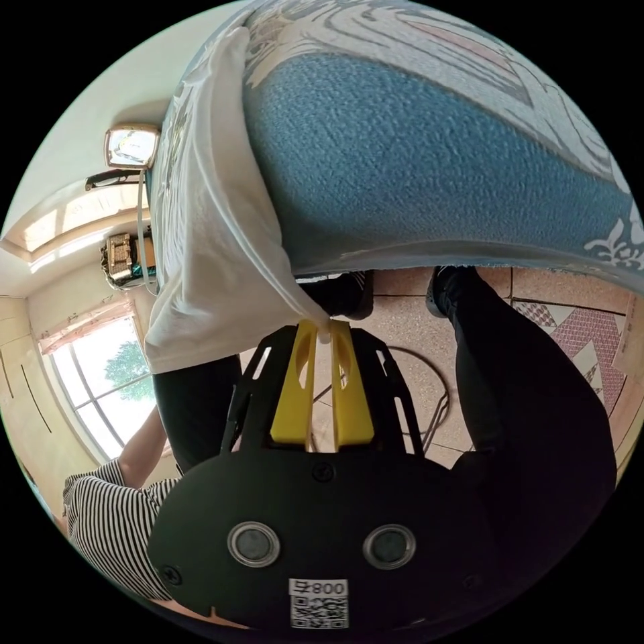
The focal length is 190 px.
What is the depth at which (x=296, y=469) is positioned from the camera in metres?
0.044

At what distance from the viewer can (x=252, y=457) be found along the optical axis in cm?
4.6

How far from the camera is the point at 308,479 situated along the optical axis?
0.042m

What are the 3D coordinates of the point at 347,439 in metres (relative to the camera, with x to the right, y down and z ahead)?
(0.008, 0.039, 0.059)

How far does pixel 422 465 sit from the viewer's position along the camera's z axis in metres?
0.044

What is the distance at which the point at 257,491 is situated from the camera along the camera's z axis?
3.8 cm

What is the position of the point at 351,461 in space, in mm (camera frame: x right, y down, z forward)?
(8, 39, 47)

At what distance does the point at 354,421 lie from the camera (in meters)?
0.064

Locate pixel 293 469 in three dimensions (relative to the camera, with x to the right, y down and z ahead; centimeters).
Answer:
(-0.9, 4.0, 4.4)

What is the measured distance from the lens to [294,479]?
0.138 ft

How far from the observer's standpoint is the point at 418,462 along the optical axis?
0.148 feet

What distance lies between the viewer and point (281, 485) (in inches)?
1.59
